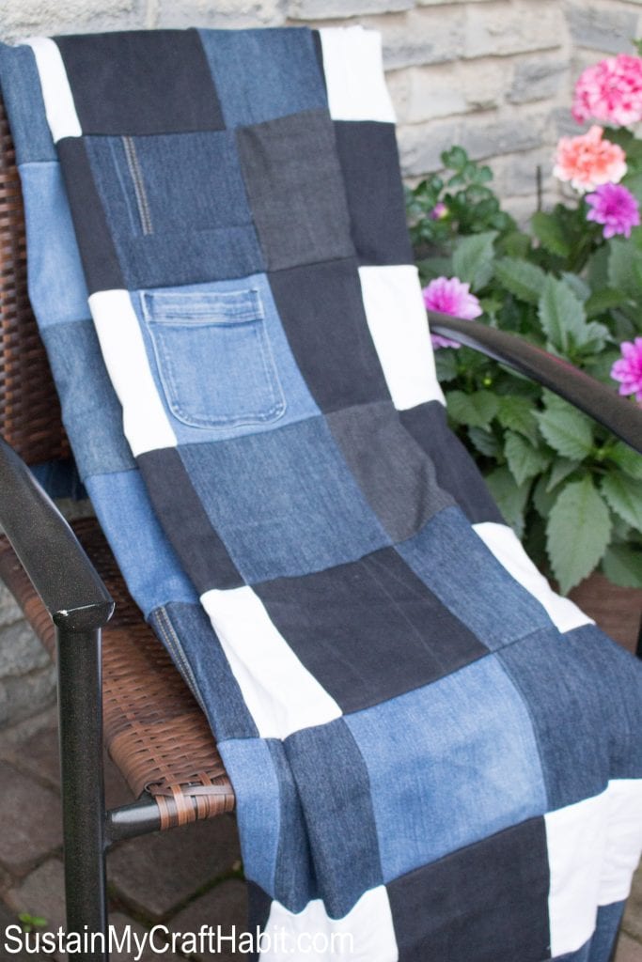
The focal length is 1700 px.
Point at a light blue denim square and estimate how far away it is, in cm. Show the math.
Pixel: (449, 765)
Edge pixels: (384, 878), (509, 680)
Size in the image = √((509 − 384)² + (878 − 680)²) = 234 px
Physical size ≈ 21.3 cm
Depth = focal length × physical size ÷ size in the image = 1700 × 21.3 ÷ 234 = 154.7 cm
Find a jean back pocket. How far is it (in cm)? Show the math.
Pixel: (213, 358)
Edge pixels: (169, 292), (259, 424)
Size in the image = √((259 − 169)² + (424 − 292)²) = 160 px
Physical size ≈ 16.7 cm
Depth = focal length × physical size ÷ size in the image = 1700 × 16.7 ÷ 160 = 177.4 cm
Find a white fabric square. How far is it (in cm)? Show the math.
Pixel: (130, 371)
Edge pixels: (105, 290), (153, 450)
Size in the image = √((153 − 105)² + (450 − 290)²) = 167 px
Physical size ≈ 16.8 cm
Depth = focal length × physical size ÷ size in the image = 1700 × 16.8 ÷ 167 = 171.0 cm
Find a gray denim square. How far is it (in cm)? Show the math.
Pixel: (296, 189)
Edge pixels: (281, 117), (310, 262)
Size in the image = √((310 − 281)² + (262 − 117)²) = 148 px
Physical size ≈ 16.1 cm
Depth = focal length × physical size ÷ size in the image = 1700 × 16.1 ÷ 148 = 184.9 cm
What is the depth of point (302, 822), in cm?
149.7
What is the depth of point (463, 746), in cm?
154.4
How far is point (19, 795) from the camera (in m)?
2.022
